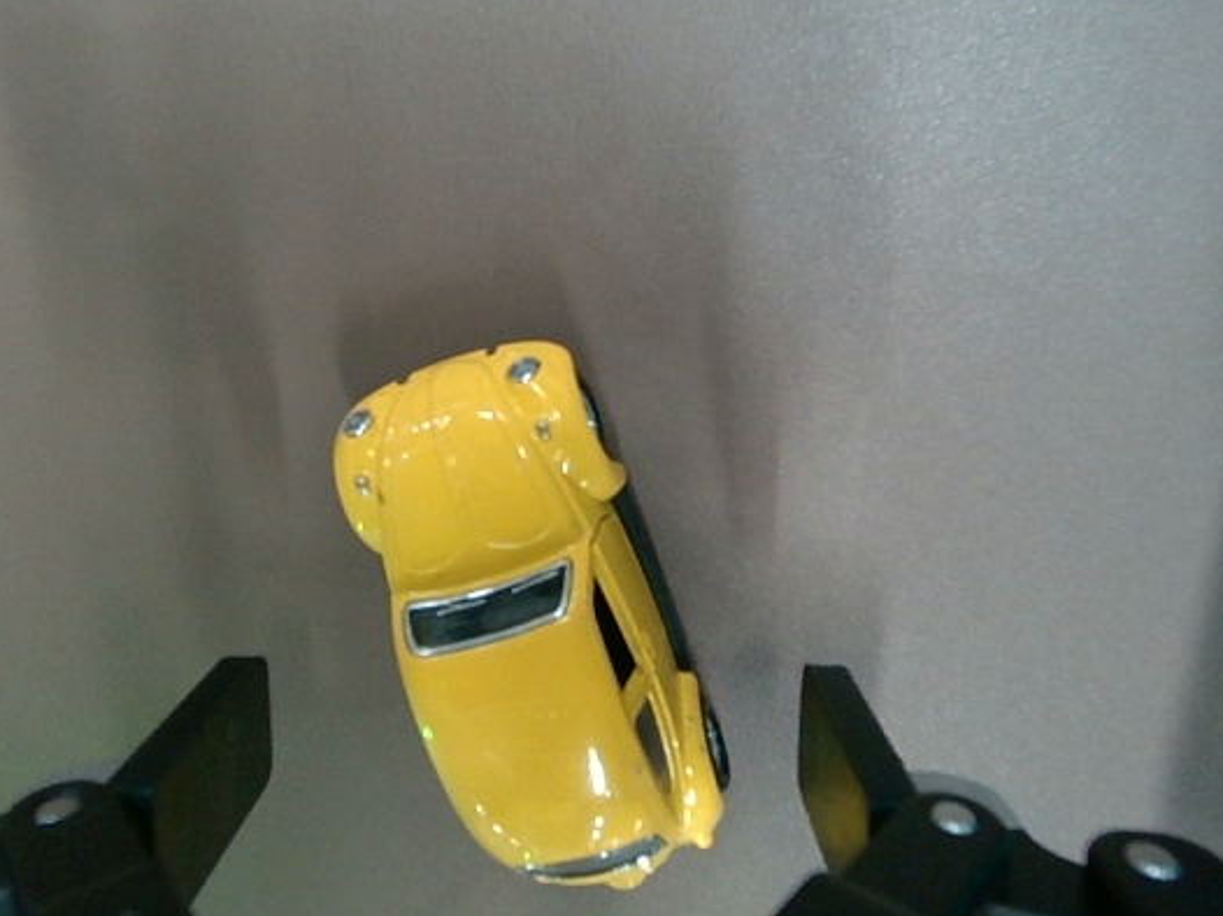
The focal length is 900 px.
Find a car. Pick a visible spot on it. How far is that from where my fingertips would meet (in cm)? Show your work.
Where the fingertips would meet: at (536, 715), depth ≈ 16.4 cm
Car: at (528, 605), depth ≈ 14.8 cm
Forward = object depth − fingertip depth = 14.8 − 16.4 = -1.6 cm
Right of the fingertips ≈ 0.0 cm
Down from the fingertips ≈ -2.4 cm
Distance = √(forward² + right² + down²) = √((-1.6)² + 0.0² + (-2.4)²) = 2.9 cm
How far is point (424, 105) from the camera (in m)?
0.162
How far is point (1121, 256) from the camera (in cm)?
15.3
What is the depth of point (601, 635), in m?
0.148
